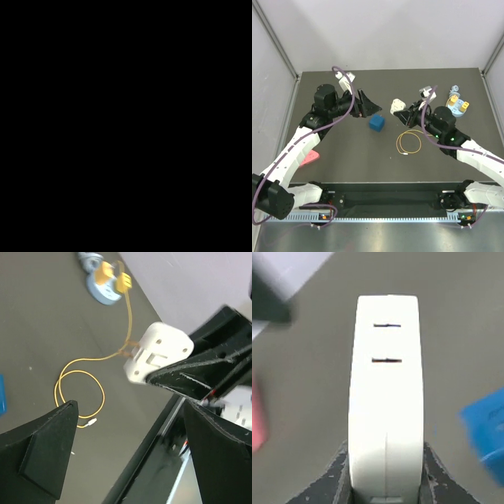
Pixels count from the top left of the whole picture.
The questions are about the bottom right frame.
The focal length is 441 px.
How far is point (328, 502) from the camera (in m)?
0.09
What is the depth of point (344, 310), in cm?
64.8
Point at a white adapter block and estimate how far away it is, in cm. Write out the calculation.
Position in the image: (384, 394)
Edge pixels: (348, 418), (422, 418)
Size in the image = 422 - 348 = 74 px
Physical size: about 1.7 cm
Distance from the camera = focal length * physical size / size in the image = 441 * 1.7 / 74 = 10.1 cm
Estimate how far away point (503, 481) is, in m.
0.39
